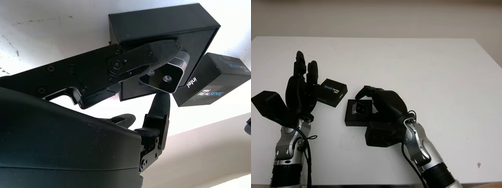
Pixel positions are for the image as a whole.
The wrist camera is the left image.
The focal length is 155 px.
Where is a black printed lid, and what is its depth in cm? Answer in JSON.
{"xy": [212, 78], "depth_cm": 21.0}
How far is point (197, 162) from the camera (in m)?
0.893
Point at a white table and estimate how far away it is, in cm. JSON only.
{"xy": [47, 28], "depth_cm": 12.4}
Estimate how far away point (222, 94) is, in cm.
27.1
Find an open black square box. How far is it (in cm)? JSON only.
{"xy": [157, 28], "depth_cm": 11.9}
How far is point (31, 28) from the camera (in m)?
0.121
